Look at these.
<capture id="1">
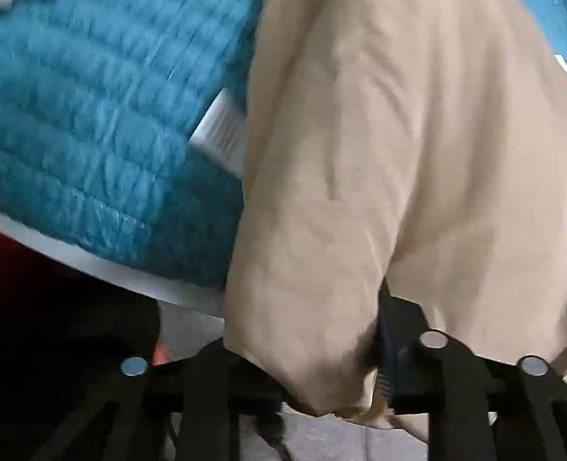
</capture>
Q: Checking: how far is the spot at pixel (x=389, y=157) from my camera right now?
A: 9.8 cm.
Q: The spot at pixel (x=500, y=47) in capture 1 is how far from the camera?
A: 12.1 cm.
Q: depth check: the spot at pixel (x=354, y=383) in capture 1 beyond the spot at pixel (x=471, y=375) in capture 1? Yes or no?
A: Yes.
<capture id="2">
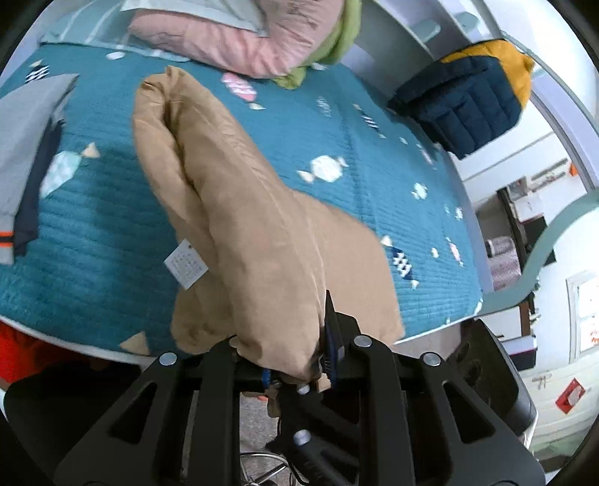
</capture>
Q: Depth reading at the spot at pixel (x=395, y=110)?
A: 88.3 cm.
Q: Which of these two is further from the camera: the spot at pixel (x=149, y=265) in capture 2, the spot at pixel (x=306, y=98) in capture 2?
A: The spot at pixel (x=306, y=98) in capture 2.
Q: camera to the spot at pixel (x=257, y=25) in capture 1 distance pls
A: 13.1 cm.
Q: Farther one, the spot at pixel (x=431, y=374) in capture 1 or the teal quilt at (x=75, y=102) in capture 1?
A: The teal quilt at (x=75, y=102) in capture 1.
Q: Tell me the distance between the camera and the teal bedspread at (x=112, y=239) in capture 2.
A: 20.2 cm.
